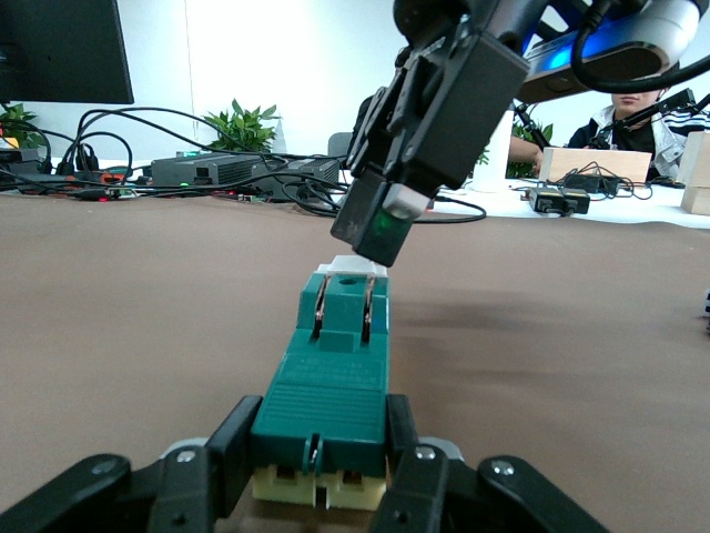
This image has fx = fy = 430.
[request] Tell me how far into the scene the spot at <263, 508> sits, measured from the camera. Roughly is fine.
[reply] About 14 cm.
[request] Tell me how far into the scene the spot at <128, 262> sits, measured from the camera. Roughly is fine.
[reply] About 38 cm.
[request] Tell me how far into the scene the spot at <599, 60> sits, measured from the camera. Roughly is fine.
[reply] About 22 cm.
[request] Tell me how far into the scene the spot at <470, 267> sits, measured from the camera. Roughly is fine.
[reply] About 40 cm.
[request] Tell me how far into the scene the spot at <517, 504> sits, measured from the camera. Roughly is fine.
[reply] About 9 cm.
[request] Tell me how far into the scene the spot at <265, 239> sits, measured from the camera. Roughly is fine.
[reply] About 47 cm.
